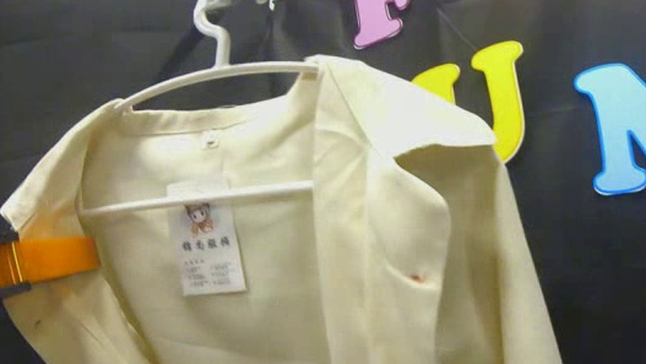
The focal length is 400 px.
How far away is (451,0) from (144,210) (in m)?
1.010

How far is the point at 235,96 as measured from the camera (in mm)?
1319

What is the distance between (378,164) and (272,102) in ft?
0.444

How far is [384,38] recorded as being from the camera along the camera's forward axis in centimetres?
113.2

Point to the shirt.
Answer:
(368,269)

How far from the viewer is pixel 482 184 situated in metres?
0.241

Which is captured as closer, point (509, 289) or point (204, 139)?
point (509, 289)

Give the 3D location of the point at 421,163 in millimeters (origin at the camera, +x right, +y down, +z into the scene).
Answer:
(60, -13, 235)

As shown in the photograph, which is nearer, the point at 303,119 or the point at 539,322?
the point at 539,322

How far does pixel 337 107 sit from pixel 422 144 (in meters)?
0.077

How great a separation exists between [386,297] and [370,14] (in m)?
1.192

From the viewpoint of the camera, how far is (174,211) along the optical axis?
0.314 m

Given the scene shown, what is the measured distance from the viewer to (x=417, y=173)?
0.771 feet

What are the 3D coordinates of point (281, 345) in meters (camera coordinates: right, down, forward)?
(-0.043, 0.148, 0.299)

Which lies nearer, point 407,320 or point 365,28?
point 407,320

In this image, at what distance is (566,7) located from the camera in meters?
0.711

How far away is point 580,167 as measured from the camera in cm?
68.4

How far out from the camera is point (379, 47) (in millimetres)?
1136
